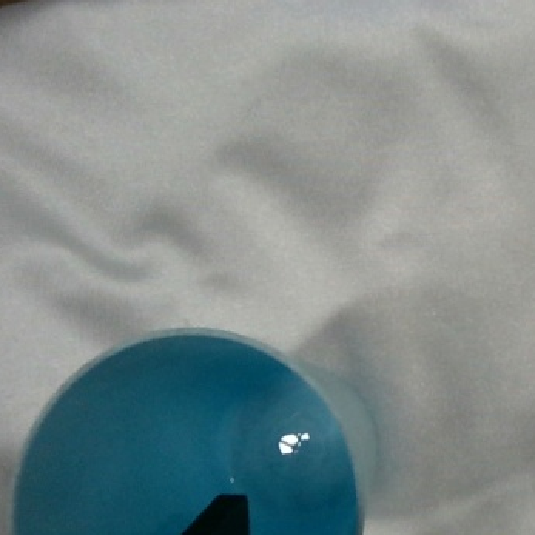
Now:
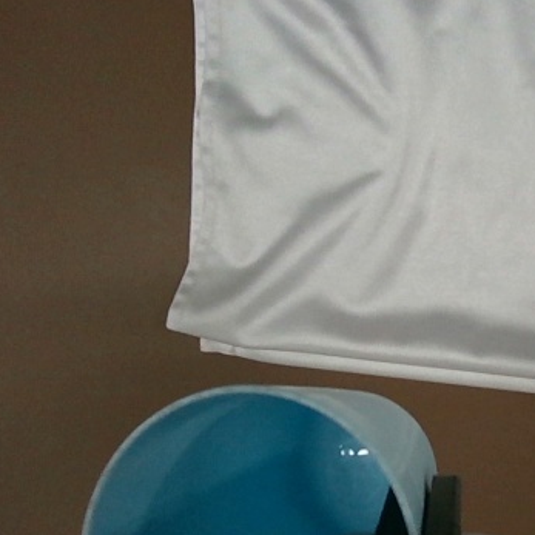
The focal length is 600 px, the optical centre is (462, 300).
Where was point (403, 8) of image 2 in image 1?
[310, 217]
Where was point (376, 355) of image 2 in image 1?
out of view
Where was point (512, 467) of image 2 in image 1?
out of view
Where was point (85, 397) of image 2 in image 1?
out of view
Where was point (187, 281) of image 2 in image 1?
out of view
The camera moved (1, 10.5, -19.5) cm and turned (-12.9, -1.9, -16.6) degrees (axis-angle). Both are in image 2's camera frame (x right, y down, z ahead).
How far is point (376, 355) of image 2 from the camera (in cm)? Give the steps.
Match in image 1: out of view, so can't triangulate
Depth ~ 42.3 cm
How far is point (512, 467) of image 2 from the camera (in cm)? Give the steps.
Match in image 1: out of view, so can't triangulate
Depth ~ 43.7 cm
